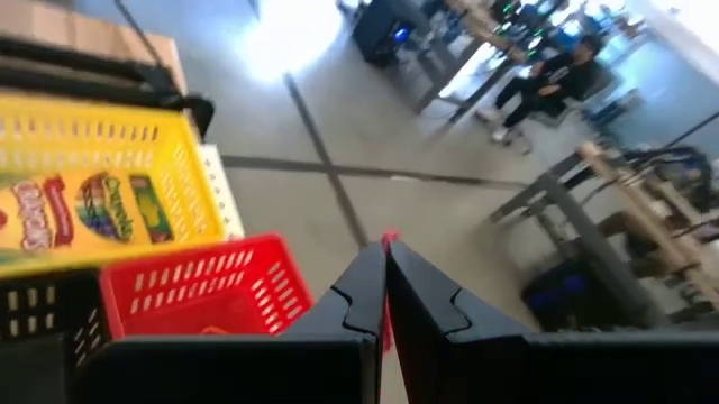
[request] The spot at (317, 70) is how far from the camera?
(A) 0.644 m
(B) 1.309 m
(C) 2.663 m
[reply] C
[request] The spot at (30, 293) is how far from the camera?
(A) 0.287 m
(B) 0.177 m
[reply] B
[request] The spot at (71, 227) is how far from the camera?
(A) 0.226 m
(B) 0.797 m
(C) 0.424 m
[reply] A
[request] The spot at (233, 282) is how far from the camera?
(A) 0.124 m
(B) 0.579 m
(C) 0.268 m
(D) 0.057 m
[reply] C
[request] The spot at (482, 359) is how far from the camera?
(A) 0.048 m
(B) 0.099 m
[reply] A
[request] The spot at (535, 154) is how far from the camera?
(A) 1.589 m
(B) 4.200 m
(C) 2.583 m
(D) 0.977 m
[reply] B
